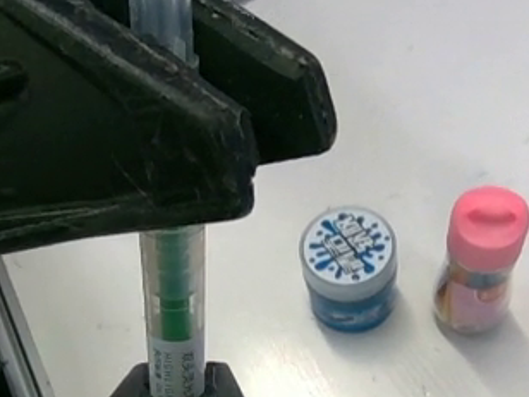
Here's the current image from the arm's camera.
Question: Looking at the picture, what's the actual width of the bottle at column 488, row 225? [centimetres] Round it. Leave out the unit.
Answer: 4

